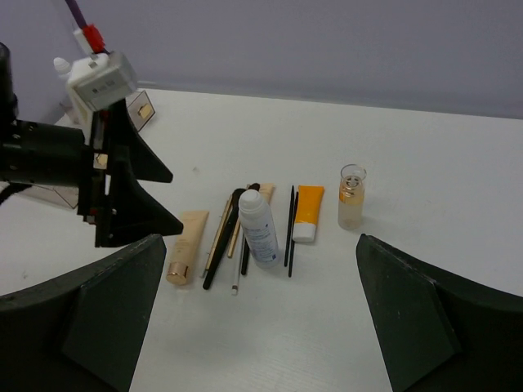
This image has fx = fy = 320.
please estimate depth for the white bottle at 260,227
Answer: around 412 mm
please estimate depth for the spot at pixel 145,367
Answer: around 429 mm
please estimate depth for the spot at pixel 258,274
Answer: around 491 mm
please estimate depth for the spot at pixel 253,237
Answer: around 428 mm
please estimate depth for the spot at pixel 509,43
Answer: around 552 mm
